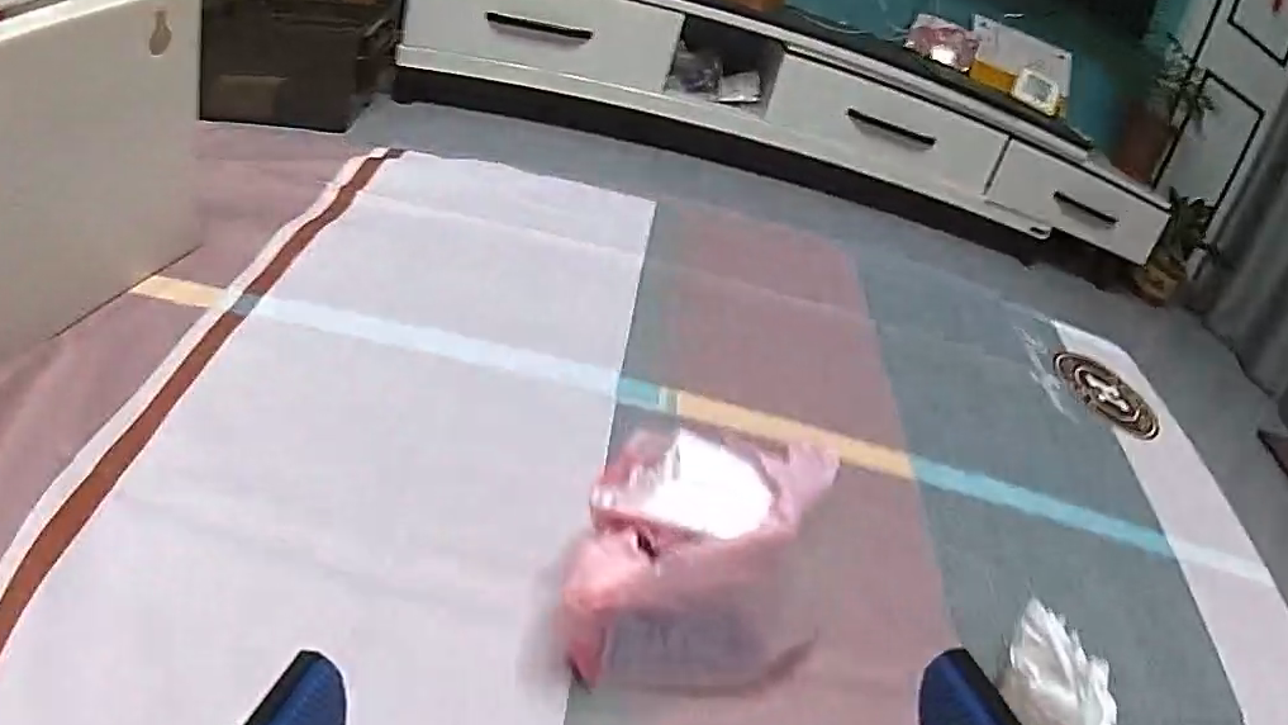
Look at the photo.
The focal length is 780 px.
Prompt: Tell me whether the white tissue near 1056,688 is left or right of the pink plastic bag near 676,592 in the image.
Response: Right

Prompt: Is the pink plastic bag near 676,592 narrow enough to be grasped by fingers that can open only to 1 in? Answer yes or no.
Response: No

